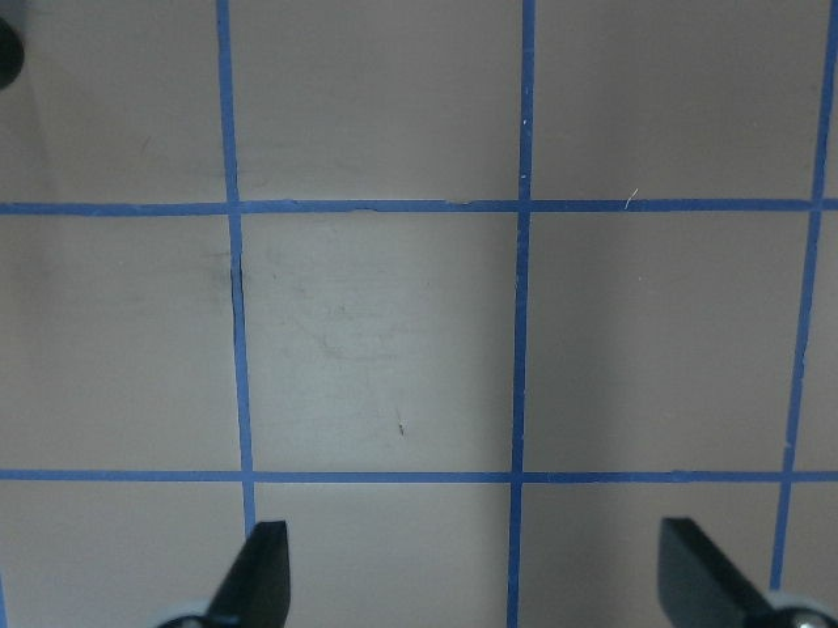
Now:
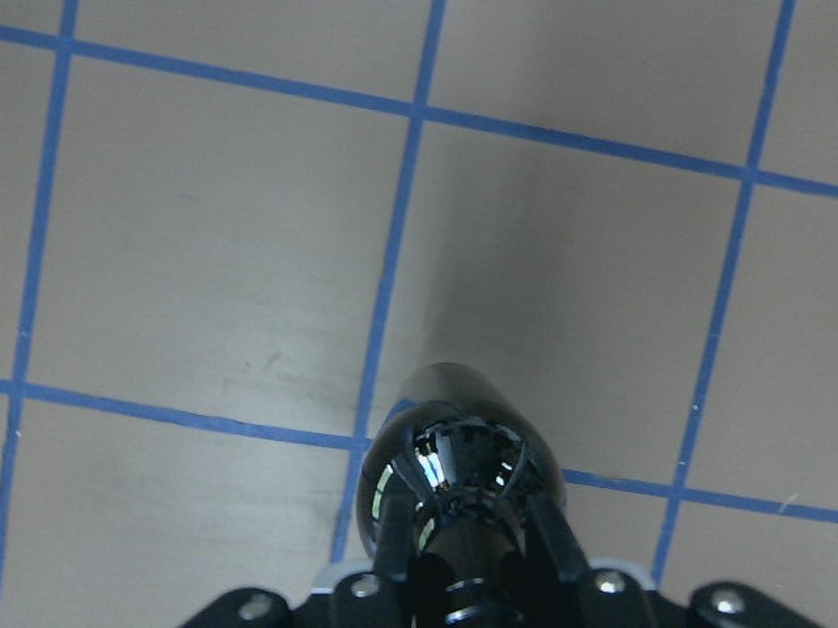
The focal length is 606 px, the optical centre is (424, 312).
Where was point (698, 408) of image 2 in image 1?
[528, 123]
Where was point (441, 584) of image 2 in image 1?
moved
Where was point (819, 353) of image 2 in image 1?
[633, 50]
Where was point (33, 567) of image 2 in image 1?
out of view
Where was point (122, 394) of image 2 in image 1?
[29, 197]
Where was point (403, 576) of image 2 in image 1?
on the gripper
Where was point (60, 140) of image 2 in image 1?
out of view
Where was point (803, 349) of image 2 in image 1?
[617, 49]
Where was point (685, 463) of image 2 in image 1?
[526, 177]
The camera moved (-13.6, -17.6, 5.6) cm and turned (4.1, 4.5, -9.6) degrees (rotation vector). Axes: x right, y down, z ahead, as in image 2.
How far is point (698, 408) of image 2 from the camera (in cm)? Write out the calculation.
Match in image 1: (528, 123)
Lens distortion: small
Corrected for the turn = (528, 123) rotated by (-4.1, -4.5, 9.6) degrees = (504, 187)
Disparity in y = 187 - 408 = -221 px
Pixels from centre = 187 - 312 = -125 px
Depth = (focal length * move down - pixels from centre * move ahead) / disparity = (606 * (-17.6) - (-125) * 5.6) / (-221) = (-10665.6 - (-700)) / (-221) = -9965.6 / (-221) = 45.1 cm
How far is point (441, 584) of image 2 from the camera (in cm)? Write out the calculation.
Match in image 1: it moved, so can't triangulate
Depth ~ 12.8 cm
